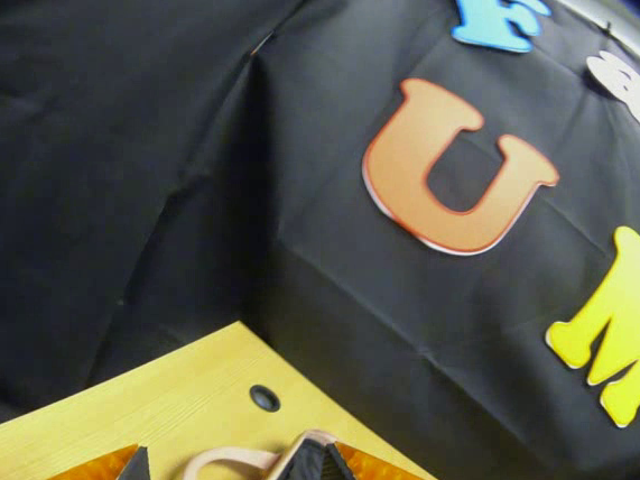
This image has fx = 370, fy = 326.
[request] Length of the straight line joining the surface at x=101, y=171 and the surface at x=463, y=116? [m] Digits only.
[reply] 0.589
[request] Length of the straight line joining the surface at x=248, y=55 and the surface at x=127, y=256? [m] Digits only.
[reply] 0.456
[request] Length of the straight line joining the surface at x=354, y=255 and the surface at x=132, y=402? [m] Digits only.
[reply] 0.390
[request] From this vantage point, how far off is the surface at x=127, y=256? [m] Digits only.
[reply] 0.538
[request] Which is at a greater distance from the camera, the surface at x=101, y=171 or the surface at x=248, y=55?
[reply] surface at x=248, y=55
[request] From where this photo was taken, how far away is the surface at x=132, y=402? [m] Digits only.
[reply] 0.270
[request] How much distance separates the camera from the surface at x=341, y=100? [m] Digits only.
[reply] 0.563
